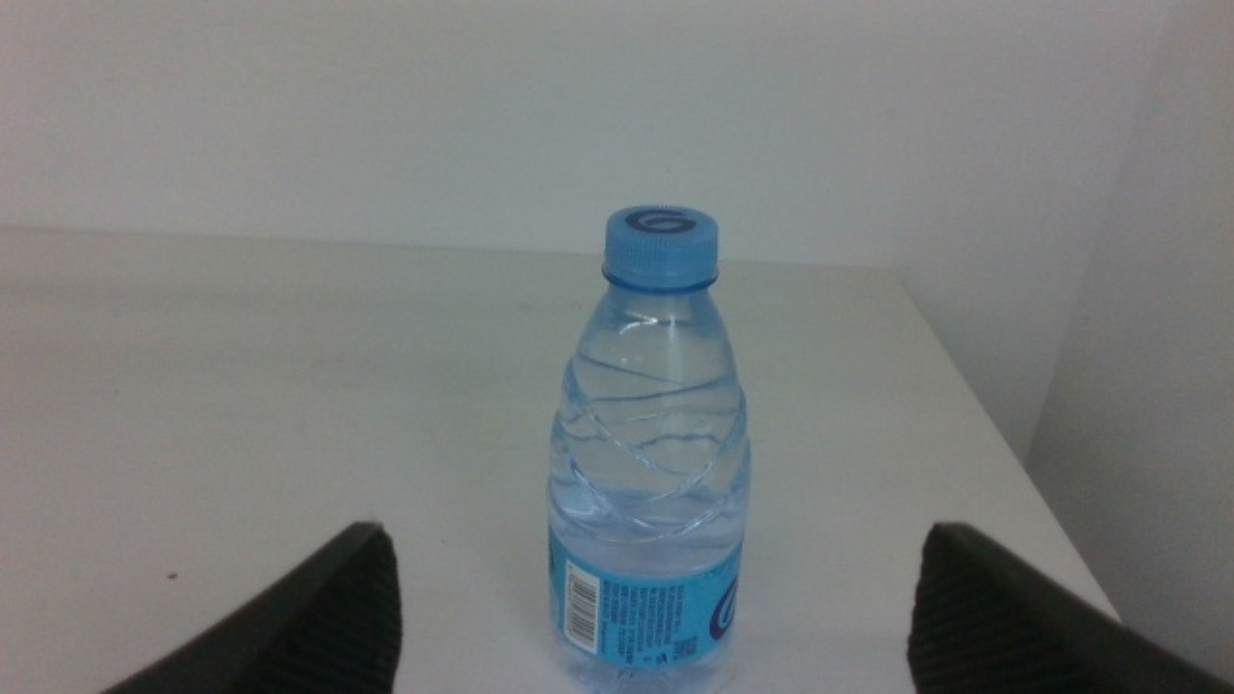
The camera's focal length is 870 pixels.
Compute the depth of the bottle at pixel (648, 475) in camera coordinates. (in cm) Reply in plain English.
It's roughly 24 cm from the lens.
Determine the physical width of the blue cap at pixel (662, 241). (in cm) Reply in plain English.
About 3 cm.
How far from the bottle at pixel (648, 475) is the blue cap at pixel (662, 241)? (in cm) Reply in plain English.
7 cm or so.
